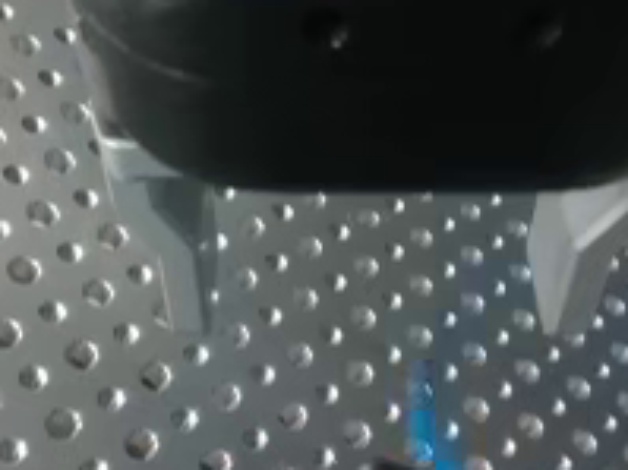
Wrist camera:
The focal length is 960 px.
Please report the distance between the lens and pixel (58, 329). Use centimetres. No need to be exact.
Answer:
about 25 centimetres
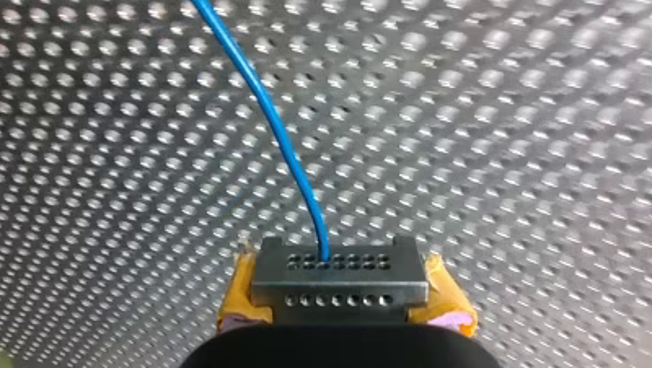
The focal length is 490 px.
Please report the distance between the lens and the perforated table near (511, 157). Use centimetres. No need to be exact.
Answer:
about 27 centimetres
